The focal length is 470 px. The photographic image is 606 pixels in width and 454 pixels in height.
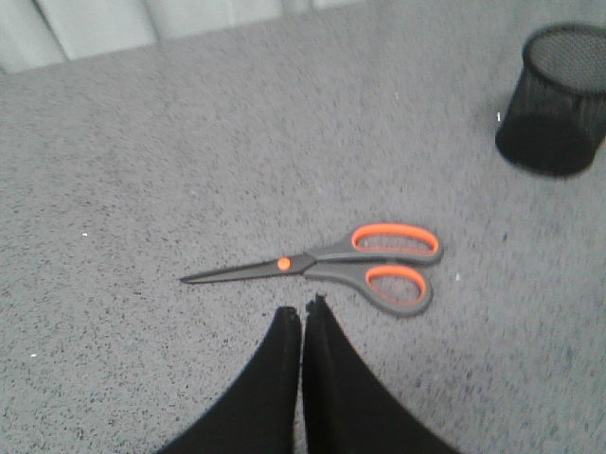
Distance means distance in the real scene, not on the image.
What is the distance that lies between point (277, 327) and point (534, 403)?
26.5 centimetres

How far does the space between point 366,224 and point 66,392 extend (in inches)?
9.78

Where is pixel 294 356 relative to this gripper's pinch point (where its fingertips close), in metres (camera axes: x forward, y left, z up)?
(-0.028, 0.001, 0.005)

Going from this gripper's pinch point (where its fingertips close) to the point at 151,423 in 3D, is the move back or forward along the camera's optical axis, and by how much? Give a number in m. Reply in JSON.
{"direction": "forward", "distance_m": 0.185}

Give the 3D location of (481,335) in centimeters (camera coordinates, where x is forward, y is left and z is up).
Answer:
(32.5, -12.3, -8.8)

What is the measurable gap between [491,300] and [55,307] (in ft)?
1.063

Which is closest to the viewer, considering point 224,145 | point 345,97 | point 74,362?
point 74,362

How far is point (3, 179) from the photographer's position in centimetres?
44.0

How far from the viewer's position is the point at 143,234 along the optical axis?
39.4 cm

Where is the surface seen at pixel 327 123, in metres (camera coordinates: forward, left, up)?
(0.462, -0.023, 0.084)

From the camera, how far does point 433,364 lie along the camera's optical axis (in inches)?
12.36

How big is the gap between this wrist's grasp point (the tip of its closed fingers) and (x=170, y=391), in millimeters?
233

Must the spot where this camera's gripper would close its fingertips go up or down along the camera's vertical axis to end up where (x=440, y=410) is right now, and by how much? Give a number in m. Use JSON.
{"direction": "down", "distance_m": 0.094}

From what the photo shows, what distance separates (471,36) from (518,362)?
0.377 metres

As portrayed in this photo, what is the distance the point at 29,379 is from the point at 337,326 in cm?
31.1

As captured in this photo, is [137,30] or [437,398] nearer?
[437,398]

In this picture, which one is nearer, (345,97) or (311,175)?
(311,175)

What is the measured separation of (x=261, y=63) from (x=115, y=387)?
14.25 inches

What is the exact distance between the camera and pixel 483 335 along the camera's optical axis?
0.325 meters

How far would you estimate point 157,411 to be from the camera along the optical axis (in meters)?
0.305

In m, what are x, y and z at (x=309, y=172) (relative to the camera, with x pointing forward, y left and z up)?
(0.425, -0.005, 0.033)

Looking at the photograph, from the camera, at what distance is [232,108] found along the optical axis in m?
0.484

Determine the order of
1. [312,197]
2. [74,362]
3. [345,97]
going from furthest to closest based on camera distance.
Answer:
[345,97] → [312,197] → [74,362]

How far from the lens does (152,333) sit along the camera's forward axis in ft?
1.110

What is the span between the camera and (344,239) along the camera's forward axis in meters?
0.370

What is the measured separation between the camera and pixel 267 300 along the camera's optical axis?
35.1 cm
